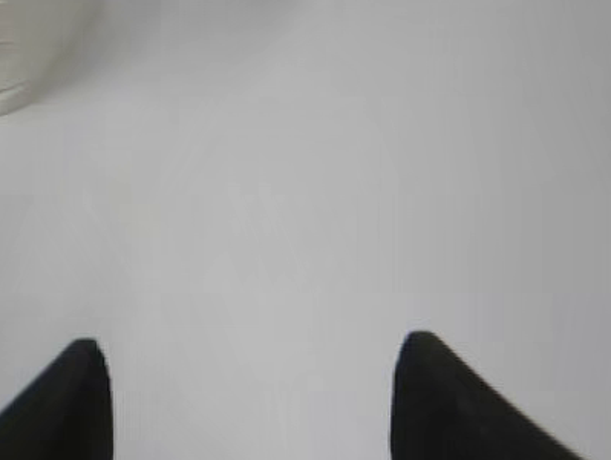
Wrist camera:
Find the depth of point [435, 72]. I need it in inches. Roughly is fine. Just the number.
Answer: 18
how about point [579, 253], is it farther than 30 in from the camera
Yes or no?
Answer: no
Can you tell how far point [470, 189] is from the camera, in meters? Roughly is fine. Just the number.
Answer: 0.42
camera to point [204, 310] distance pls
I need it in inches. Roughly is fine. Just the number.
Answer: 15
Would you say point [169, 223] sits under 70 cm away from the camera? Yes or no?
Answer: yes
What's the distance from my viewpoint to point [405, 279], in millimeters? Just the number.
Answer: 387
